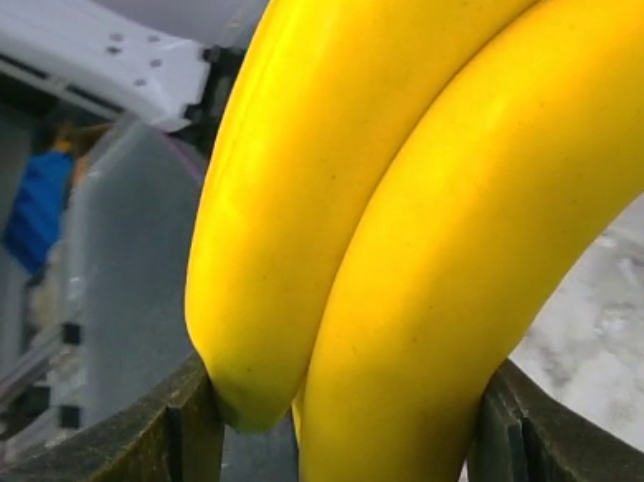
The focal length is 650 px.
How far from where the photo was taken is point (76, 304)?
3.037ft

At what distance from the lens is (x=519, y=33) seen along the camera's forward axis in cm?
9.4

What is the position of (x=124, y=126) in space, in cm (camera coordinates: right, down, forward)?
(-28.5, -16.6, 98.5)

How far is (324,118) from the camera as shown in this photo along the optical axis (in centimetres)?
9.9

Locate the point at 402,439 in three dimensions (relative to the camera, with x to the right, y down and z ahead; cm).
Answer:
(1.4, 3.6, 11.4)

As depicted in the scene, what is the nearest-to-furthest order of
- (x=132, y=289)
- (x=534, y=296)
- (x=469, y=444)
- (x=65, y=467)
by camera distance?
1. (x=65, y=467)
2. (x=534, y=296)
3. (x=469, y=444)
4. (x=132, y=289)

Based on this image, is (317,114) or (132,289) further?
(132,289)

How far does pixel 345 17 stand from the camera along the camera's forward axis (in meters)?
0.095

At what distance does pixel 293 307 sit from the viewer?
11.1 centimetres

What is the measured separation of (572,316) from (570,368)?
33mm

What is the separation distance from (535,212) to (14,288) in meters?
2.832

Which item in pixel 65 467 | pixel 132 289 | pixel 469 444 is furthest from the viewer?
pixel 132 289

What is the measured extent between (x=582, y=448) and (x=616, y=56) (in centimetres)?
5.4

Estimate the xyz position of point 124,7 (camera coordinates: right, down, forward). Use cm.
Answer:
(-23.1, -27.6, 80.4)

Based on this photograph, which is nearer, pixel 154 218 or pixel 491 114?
pixel 491 114

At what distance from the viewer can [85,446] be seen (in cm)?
9.0

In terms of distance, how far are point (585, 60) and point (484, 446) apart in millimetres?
70

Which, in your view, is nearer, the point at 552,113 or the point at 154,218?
the point at 552,113

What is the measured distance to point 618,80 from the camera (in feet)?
0.294

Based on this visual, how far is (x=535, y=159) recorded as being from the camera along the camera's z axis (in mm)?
93

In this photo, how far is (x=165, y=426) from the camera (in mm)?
99

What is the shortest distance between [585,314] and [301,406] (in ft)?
1.012

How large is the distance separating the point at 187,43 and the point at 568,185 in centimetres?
45.6
